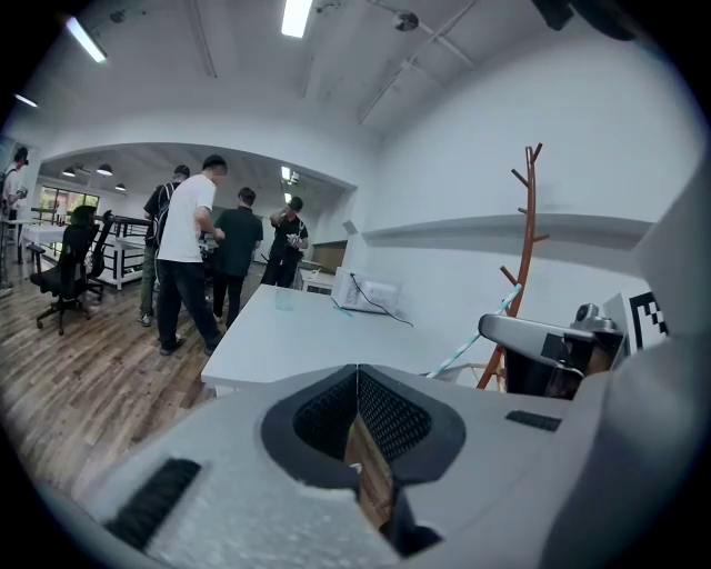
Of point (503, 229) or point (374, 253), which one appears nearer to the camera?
point (503, 229)

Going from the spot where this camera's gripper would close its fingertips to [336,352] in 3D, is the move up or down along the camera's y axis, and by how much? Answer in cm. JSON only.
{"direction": "down", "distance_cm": 18.9}

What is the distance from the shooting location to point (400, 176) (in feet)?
5.228

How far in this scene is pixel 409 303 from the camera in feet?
4.430

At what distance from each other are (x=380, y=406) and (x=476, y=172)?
132.3cm

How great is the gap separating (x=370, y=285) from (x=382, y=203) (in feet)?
4.047

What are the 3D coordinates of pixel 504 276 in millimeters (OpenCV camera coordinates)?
(807, -43, 727)

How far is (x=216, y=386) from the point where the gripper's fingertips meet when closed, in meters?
0.414

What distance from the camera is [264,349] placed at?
1.505 ft

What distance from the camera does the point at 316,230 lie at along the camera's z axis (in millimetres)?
5591

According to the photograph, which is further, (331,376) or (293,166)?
(293,166)

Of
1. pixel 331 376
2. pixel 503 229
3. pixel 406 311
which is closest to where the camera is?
pixel 331 376

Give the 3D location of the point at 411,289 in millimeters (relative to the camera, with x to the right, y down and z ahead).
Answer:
(474, 45, 1364)

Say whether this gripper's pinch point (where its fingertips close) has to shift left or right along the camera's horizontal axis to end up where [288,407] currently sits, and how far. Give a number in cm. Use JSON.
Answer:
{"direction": "left", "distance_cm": 3.7}

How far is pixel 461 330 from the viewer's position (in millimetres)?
894

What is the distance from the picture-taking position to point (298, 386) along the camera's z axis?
78 mm

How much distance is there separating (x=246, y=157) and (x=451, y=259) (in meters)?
2.728

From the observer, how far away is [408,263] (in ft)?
4.808

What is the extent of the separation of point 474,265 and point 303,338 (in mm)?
1027

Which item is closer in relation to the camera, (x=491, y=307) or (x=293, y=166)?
(x=491, y=307)

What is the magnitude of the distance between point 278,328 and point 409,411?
25.62 inches

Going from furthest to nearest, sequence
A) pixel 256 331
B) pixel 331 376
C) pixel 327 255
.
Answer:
pixel 327 255 → pixel 256 331 → pixel 331 376

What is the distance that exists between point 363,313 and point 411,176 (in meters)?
1.385

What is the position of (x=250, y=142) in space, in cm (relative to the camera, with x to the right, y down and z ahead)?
(-133.8, -181.3, 155.4)

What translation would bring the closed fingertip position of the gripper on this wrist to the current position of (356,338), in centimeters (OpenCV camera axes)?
(-0.4, 18.7, 61.0)

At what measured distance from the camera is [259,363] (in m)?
0.388

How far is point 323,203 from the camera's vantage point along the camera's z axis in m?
5.235
